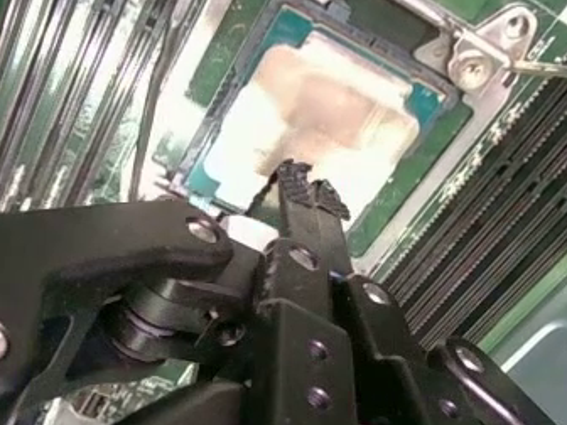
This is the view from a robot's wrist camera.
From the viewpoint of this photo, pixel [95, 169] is 176 millimetres away.
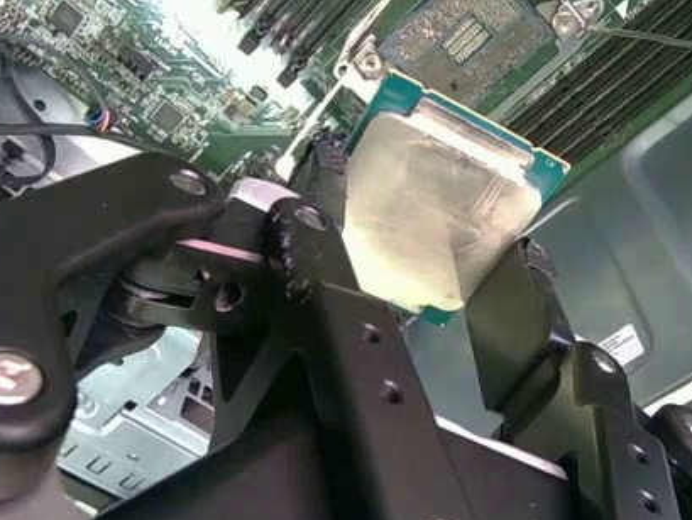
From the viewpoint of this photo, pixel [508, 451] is 93 millimetres away.
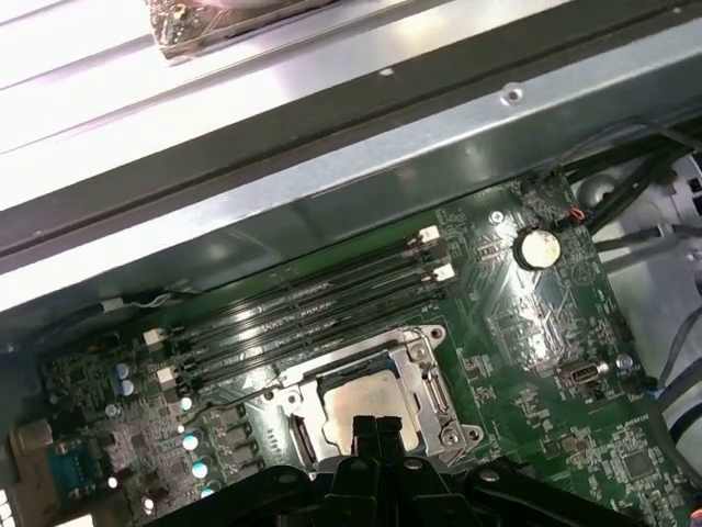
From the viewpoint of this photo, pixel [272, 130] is 85 millimetres away.
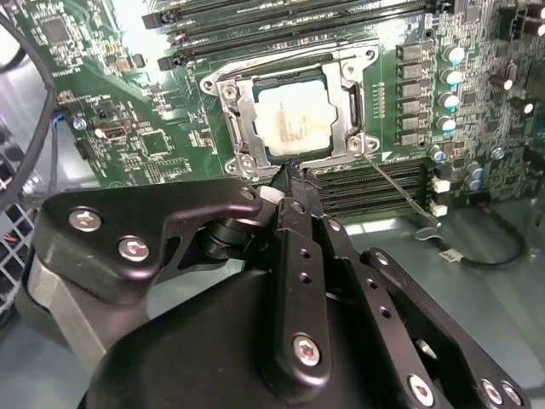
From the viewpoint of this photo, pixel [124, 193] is 82 millimetres away.
